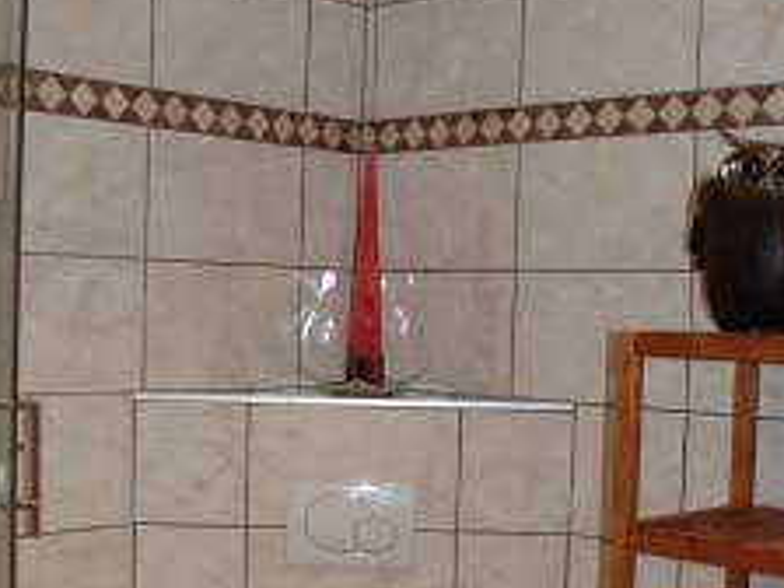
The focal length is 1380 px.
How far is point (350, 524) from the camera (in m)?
2.752
